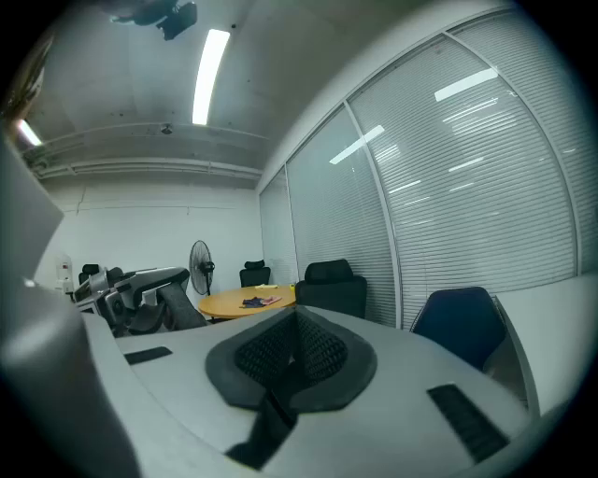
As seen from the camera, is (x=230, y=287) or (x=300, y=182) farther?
(x=230, y=287)

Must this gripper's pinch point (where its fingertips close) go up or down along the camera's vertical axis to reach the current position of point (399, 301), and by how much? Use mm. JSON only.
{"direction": "down", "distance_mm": 351}

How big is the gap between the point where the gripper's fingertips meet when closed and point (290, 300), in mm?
1029

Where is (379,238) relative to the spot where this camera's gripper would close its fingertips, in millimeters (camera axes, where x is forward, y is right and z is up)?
(759, 542, 34)

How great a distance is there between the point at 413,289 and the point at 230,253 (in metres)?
2.454

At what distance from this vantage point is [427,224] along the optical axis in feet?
2.015

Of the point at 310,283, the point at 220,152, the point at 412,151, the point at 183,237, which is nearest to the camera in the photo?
the point at 412,151

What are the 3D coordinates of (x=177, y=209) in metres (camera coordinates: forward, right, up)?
(1.952, -2.094, 0.447)

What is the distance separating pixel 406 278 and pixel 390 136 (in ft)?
3.019

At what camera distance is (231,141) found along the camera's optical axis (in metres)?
2.142

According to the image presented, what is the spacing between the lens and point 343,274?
3.143ft

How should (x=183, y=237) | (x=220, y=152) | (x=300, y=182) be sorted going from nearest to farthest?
(x=300, y=182), (x=183, y=237), (x=220, y=152)

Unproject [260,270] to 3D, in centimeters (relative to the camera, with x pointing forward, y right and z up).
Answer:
(212.7, -61.2, -54.2)

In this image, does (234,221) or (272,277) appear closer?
(272,277)

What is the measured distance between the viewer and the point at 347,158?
3.416 ft

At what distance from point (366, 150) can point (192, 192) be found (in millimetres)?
2717

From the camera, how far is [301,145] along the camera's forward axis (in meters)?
1.497

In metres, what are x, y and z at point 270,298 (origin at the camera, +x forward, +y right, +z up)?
(1.048, -0.228, -0.495)

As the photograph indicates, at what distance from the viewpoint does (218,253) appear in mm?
2177

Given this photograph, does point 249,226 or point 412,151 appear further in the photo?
point 249,226

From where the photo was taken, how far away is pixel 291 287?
137.2 cm

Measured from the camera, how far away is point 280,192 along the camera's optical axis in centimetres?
190.7

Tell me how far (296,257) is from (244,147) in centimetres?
224.0

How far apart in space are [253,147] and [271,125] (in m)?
0.526

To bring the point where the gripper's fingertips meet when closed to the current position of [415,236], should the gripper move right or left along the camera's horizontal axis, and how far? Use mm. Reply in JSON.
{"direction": "right", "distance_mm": 668}

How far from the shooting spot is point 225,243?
227.0 centimetres

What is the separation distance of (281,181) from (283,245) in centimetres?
88.3
